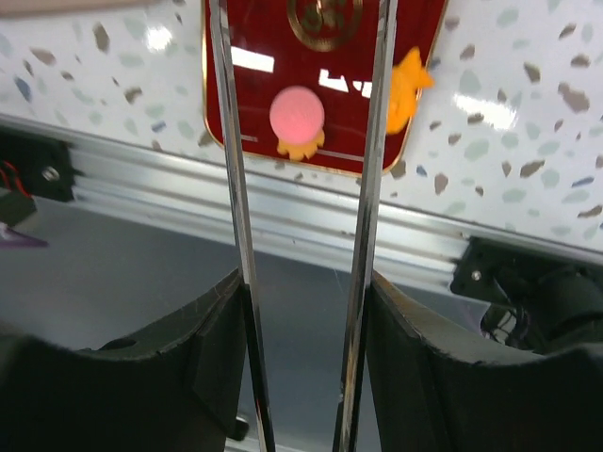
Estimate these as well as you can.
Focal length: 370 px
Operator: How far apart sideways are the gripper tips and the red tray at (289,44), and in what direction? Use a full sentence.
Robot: Seen from the wrist camera, the red tray at (289,44) is offset from the fingertips by 0.014 meters left.
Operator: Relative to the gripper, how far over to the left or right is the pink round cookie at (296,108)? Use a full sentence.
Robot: Seen from the wrist camera, the pink round cookie at (296,108) is offset from the fingertips by 0.009 meters left.
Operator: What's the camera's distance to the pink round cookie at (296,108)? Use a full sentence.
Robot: The pink round cookie at (296,108) has a depth from the camera of 0.294 meters.
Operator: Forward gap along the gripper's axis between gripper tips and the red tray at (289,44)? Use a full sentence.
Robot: Measured along the approach axis, the fingertips are short of the red tray at (289,44) by 0.210 meters.
